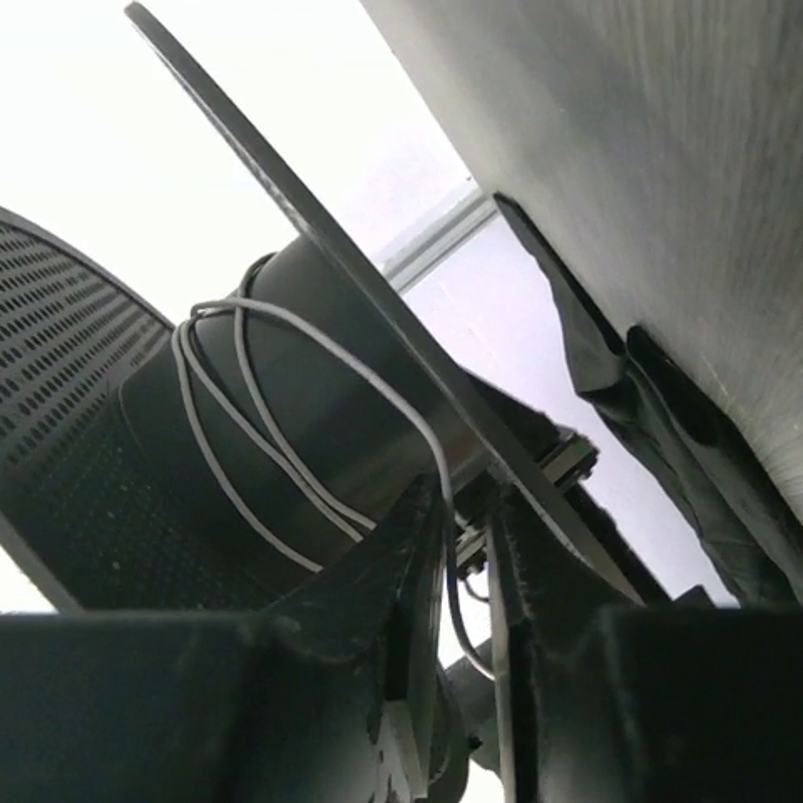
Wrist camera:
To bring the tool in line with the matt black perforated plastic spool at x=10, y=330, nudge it left.
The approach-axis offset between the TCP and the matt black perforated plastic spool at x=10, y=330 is 0.057 m.
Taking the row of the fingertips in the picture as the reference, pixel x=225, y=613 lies below it.
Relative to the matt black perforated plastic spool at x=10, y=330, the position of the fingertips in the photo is lower.
